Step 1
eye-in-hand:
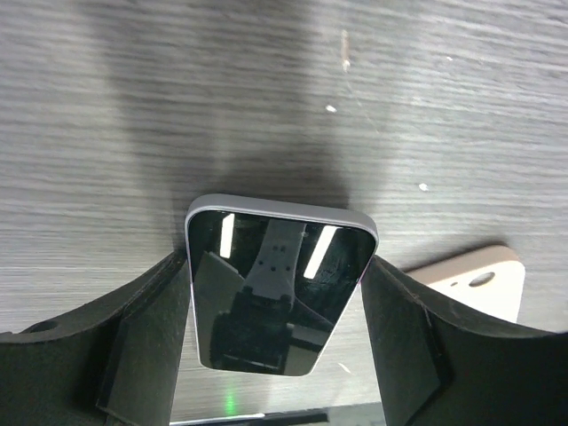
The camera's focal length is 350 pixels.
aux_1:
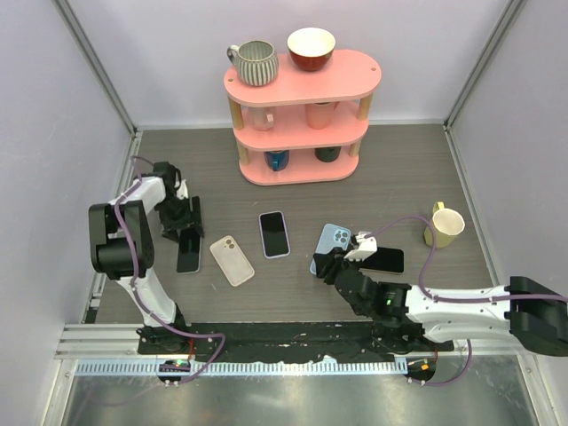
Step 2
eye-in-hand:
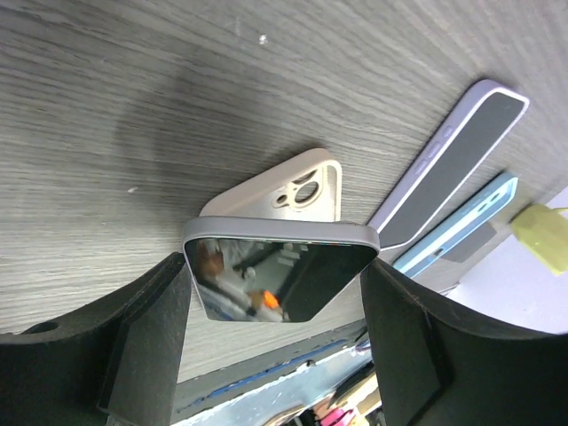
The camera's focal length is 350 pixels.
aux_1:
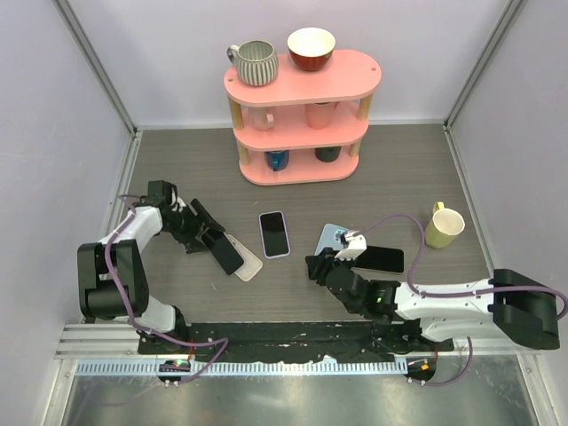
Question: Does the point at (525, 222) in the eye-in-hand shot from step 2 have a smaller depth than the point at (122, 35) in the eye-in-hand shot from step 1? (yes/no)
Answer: No.

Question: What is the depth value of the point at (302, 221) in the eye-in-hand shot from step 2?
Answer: Roughly 4.4in.

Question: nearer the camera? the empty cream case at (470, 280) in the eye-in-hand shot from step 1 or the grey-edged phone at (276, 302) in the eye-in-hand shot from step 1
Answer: The grey-edged phone.

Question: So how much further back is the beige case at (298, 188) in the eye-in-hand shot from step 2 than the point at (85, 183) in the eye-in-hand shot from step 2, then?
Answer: Roughly 2.0in.

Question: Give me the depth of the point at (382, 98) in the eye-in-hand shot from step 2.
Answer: Roughly 6.8in.

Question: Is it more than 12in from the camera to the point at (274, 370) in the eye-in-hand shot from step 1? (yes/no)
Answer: No.

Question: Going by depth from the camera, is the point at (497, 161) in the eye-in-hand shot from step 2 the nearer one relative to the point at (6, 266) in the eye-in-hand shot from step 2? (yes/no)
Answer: No.

